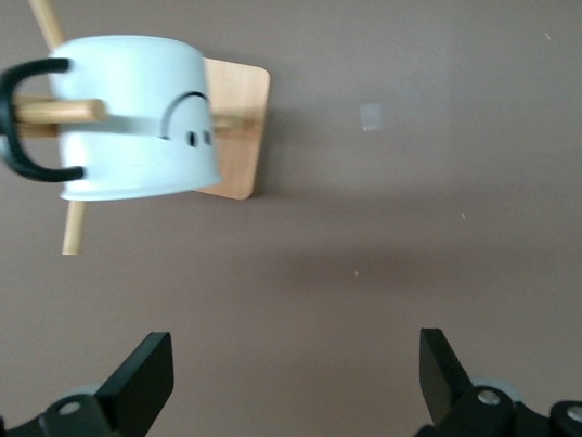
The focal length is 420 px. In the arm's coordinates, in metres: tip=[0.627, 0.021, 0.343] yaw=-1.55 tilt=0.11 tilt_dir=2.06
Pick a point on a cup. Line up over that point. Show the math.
Cup: pixel (152, 149)
Where the gripper would land: (346, 192)
Offset right in the image: about -0.093 m
Offset up in the image: about 0.071 m
Image right, in the arm's axes = (cos(yaw), sin(yaw)) = (cos(-1.55), sin(-1.55)) = (0.021, -1.000)
Image up, in the arm's axes = (-sin(yaw), cos(yaw)) = (1.000, 0.021)
Move = offset right * image right + offset up * image up = -0.093 * (0.021, -1.000) + 0.071 * (1.000, 0.021) = (0.069, 0.094) m
New position = tip + move = (0.627, 0.021) + (0.069, 0.094) = (0.696, 0.115) m
Length of the move = sqrt(0.069^2 + 0.094^2) = 0.117 m
Lined up already (within 0.02 m)? 0.117 >= 0.02, so no
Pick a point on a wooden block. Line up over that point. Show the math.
Wooden block: pixel (238, 87)
Where the gripper would land: (346, 192)
Offset right in the image: about -0.125 m
Offset up in the image: about 0.128 m
Image right, in the arm's axes = (cos(yaw), sin(yaw)) = (cos(-1.55), sin(-1.55)) = (0.021, -1.000)
Image up, in the arm's axes = (-sin(yaw), cos(yaw)) = (1.000, 0.021)
Move = offset right * image right + offset up * image up = -0.125 * (0.021, -1.000) + 0.128 * (1.000, 0.021) = (0.125, 0.128) m
New position = tip + move = (0.627, 0.021) + (0.125, 0.128) = (0.752, 0.149) m
Length of the move = sqrt(0.125^2 + 0.128^2) = 0.179 m
Lined up already (within 0.02 m)? 0.179 >= 0.02, so no
